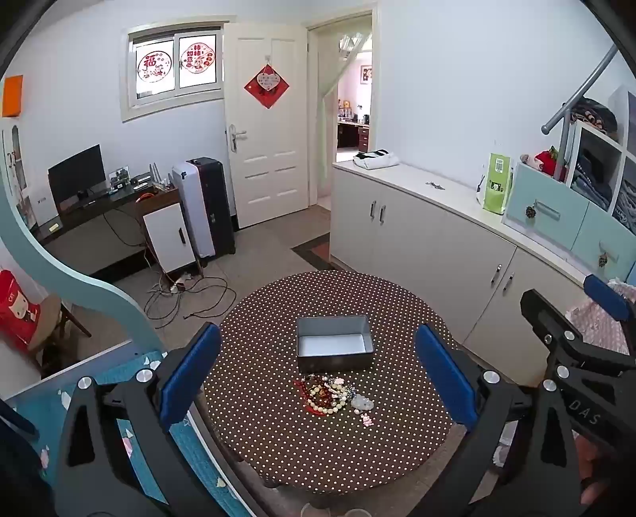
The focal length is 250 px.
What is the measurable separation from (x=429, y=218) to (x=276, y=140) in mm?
1663

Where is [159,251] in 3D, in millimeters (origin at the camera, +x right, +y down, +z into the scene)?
(-1068, -45, 1435)

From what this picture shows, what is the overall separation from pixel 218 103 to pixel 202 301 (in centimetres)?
161.3

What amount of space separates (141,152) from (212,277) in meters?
1.19

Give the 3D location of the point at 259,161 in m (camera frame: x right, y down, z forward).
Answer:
(-0.539, -0.915, 2.161)

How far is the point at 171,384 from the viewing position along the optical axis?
6.8 cm

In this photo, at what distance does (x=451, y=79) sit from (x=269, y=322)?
162.4 centimetres

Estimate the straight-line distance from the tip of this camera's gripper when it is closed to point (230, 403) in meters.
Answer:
0.42

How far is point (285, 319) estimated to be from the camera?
1.964 ft

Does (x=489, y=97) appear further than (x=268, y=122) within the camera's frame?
No

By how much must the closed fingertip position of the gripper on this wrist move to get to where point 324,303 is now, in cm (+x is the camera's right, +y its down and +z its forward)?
(2.1, 8.4, 51.4)

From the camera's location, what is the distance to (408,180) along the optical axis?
1.31 meters

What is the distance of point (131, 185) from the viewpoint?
1.30 metres

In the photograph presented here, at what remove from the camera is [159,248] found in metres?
1.42

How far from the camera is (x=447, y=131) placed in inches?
49.12

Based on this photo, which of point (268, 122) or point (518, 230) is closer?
point (518, 230)

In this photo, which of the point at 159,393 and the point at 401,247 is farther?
the point at 401,247

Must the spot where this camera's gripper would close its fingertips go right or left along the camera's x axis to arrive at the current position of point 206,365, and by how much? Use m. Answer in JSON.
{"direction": "left", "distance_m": 0.051}

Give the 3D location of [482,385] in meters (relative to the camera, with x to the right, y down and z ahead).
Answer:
(0.059, 0.045, 0.065)

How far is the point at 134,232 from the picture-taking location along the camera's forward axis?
1697 mm

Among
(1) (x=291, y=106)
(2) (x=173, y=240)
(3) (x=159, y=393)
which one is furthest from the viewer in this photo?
(1) (x=291, y=106)

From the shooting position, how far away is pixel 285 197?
8.434 feet

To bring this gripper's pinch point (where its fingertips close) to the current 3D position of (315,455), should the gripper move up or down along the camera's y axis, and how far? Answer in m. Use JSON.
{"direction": "down", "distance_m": 0.314}

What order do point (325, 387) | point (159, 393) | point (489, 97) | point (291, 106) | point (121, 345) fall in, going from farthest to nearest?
point (291, 106) → point (489, 97) → point (121, 345) → point (325, 387) → point (159, 393)

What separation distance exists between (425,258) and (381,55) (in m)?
1.49

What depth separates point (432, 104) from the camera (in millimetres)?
1235

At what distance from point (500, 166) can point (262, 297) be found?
4.017 feet
